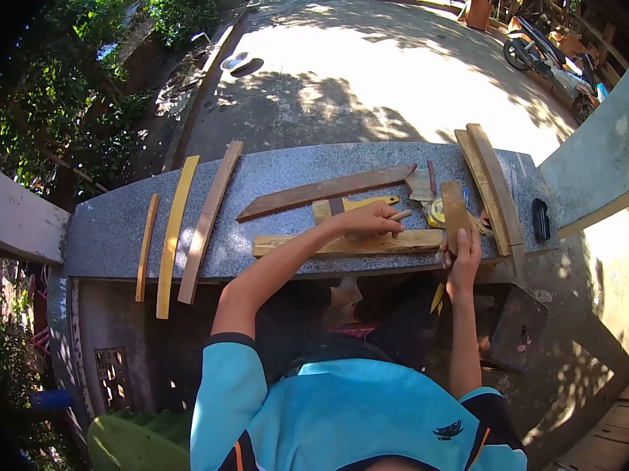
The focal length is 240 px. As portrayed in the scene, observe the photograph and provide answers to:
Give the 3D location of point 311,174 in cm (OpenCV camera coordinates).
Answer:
(-0.7, -13.8, 53.7)

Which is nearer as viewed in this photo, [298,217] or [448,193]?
[448,193]

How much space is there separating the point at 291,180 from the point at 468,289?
0.423 metres

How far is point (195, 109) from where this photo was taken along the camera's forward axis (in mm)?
1953

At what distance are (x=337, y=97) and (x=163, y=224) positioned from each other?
1774 mm

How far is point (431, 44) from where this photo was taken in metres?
2.124

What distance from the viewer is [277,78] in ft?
6.393

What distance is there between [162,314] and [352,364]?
1.469 ft

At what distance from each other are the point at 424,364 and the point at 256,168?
637 mm

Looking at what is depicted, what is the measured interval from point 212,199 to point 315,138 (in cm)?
131.6

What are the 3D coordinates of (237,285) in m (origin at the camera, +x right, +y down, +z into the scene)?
(-0.103, 0.065, 0.307)

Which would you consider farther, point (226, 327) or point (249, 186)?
point (249, 186)

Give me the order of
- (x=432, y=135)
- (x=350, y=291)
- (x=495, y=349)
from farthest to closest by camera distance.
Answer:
(x=432, y=135), (x=350, y=291), (x=495, y=349)

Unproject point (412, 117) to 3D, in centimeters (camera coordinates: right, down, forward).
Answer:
(78.5, -97.5, 169.3)

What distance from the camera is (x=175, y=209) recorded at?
0.553 metres

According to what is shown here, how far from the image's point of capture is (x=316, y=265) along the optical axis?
1.548 feet

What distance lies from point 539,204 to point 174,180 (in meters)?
1.025

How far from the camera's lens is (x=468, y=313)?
0.321 metres

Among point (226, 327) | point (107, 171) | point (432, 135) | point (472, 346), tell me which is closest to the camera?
point (226, 327)

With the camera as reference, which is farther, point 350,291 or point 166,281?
point 350,291

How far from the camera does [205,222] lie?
50.4 cm

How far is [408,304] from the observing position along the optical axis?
64.2 cm

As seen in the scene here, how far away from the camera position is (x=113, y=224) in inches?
23.15
